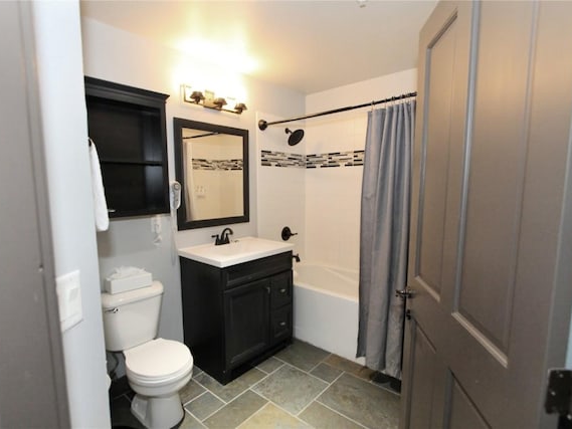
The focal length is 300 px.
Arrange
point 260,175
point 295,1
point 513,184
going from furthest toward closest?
point 260,175 > point 295,1 > point 513,184

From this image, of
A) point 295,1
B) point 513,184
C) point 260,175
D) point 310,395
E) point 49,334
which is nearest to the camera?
point 49,334

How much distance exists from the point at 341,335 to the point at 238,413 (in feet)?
3.34

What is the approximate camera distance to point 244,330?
2.24m

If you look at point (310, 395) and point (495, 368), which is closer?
point (495, 368)

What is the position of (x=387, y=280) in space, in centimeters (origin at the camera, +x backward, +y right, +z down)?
(-215, 71, 47)

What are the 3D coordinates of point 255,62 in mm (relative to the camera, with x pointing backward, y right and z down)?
(-2464, -255, -1256)

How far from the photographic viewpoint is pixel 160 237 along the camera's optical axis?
2202mm

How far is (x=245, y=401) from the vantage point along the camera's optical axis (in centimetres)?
199

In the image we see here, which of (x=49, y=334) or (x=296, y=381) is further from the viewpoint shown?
(x=296, y=381)

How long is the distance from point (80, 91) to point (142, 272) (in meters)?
1.40

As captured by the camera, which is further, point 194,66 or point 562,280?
point 194,66

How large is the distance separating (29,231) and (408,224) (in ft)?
6.47

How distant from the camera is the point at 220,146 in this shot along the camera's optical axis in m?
2.60

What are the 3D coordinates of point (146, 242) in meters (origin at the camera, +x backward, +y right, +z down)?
(-2.13, -1.02, 0.20)

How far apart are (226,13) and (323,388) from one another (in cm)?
252

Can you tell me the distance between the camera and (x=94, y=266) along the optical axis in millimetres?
908

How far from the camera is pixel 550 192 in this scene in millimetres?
584

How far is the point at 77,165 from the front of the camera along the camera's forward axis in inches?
32.0

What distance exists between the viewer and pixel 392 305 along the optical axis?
2152 millimetres

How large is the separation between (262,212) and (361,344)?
1471mm

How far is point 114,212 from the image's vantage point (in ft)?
6.16

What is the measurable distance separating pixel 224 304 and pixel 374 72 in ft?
7.85
